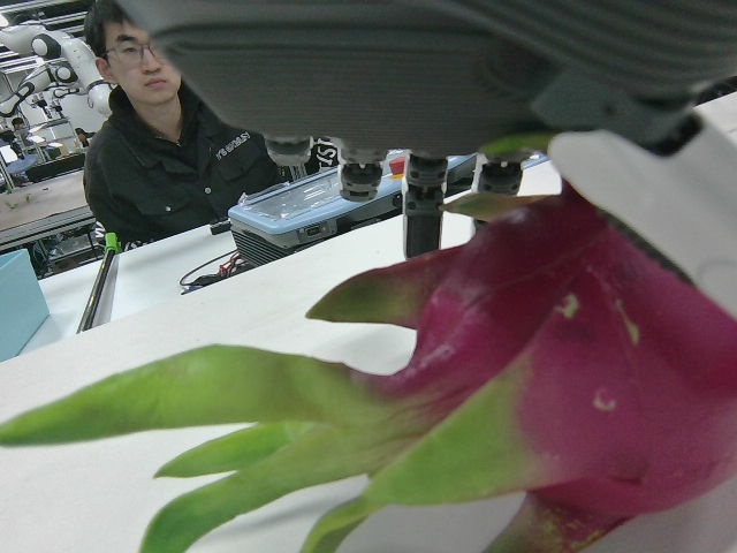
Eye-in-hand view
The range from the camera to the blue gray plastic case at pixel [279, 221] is 59.7 cm.
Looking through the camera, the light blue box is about 73.2 cm away.
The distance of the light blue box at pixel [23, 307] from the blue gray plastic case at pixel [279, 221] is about 41.3 cm.
